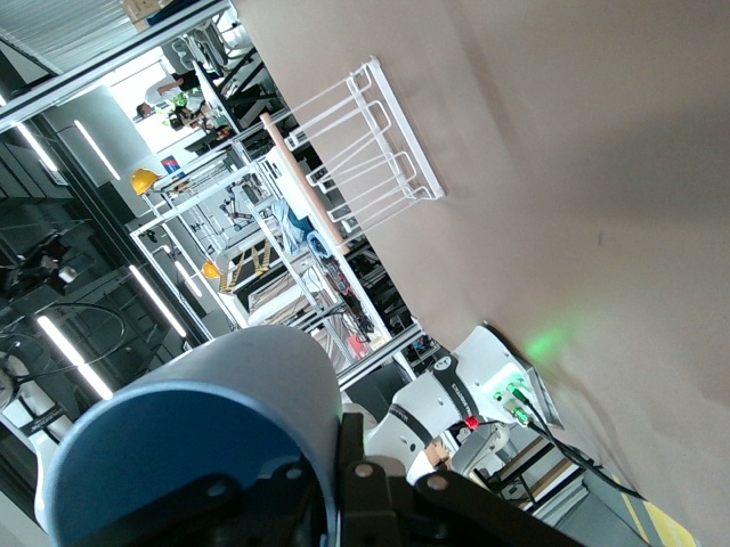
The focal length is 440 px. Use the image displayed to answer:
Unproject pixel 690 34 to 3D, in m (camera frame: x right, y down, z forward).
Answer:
(0.191, -0.142, 0.259)

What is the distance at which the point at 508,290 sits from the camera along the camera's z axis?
71.5cm

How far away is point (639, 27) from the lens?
28.3cm

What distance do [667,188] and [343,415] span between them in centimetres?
31.7

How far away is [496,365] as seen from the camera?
82.8cm

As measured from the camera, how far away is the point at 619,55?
0.998ft

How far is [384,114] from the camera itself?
0.727m

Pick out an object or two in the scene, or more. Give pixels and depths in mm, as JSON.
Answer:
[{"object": "cup", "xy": [217, 410], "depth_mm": 182}]

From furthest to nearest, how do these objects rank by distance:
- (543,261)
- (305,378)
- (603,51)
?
(543,261) → (603,51) → (305,378)

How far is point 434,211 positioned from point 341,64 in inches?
12.07

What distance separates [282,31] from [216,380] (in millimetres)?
1049

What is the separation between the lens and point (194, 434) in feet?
0.564

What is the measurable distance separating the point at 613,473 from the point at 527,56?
2.401 ft

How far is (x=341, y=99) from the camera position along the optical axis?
2.853 feet

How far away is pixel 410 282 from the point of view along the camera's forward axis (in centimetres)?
132.8

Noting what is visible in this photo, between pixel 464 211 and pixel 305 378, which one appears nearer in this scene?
pixel 305 378

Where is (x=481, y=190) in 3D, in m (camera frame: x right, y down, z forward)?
(0.154, -0.114, 0.596)

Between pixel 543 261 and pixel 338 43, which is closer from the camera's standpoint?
pixel 543 261
